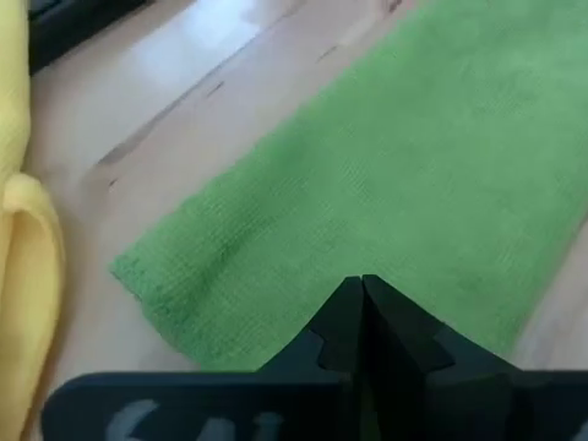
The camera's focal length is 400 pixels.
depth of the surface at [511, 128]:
14.1cm
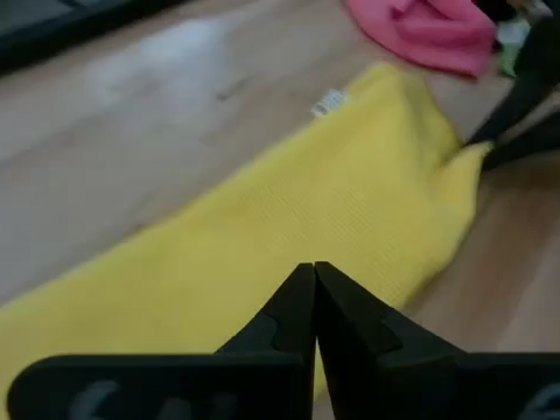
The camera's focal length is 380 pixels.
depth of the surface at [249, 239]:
16.8cm
